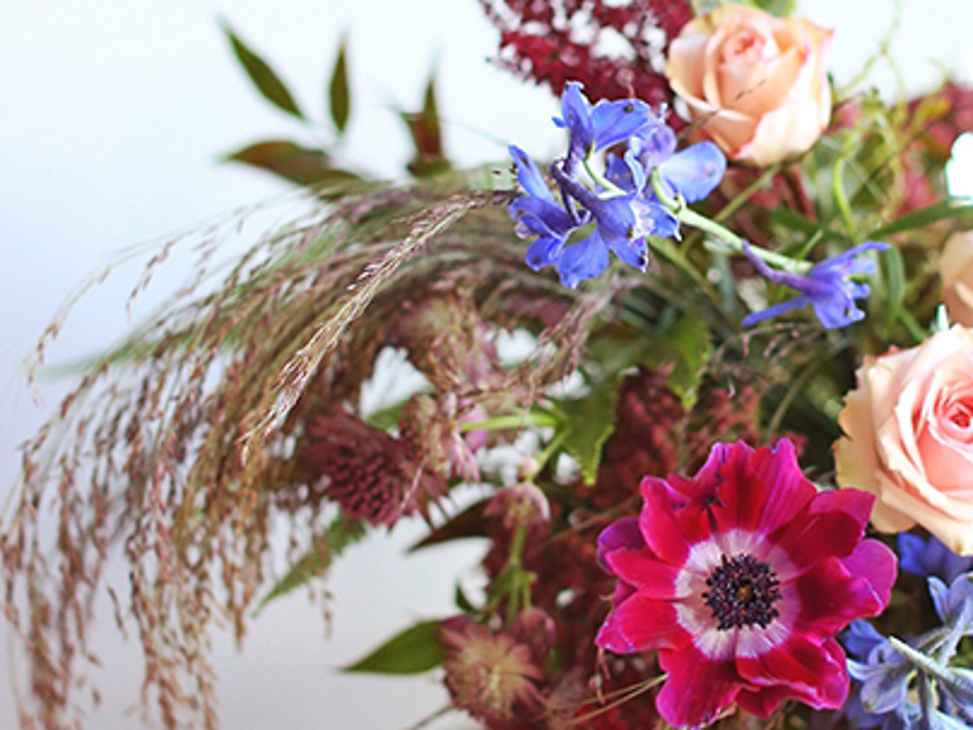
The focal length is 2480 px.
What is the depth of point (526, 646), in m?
0.66
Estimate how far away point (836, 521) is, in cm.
58.9
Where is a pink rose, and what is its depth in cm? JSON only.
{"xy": [957, 437], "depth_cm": 61.6}
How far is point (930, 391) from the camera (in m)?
0.62
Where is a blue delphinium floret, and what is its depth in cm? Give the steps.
Position in the image: (608, 186)
Opposite edges: (528, 242), (711, 143)
Apparent size = sqrt((711 - 528)^2 + (242 - 143)^2) = 208 px
Actual size ≈ 4.8 cm
Depth = focal length * actual size / apparent size = 2480 * 4.8 / 208 = 57.2 cm
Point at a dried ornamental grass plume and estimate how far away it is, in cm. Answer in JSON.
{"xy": [222, 468], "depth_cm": 66.7}
